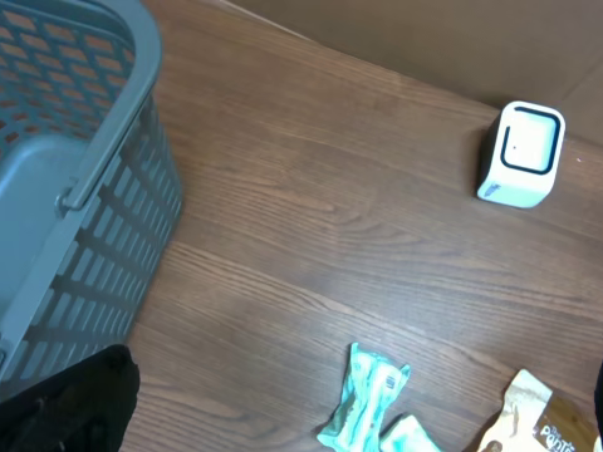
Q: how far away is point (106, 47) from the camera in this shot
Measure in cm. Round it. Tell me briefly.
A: About 39 cm from the camera.
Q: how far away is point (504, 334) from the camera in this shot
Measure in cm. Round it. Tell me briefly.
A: About 51 cm from the camera.
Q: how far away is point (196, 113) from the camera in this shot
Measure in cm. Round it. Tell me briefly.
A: About 61 cm from the camera.
